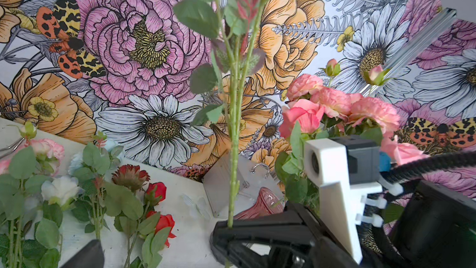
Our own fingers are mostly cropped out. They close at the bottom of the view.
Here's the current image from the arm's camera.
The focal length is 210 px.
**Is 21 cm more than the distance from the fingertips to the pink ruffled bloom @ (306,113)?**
No.

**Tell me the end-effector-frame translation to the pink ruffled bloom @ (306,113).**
16.2 cm right; 5.3 cm down; 27.8 cm forward.

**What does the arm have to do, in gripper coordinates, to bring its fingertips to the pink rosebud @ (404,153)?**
25.9 cm right; 6.8 cm down; 18.2 cm forward.

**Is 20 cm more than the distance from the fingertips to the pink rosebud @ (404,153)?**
No.

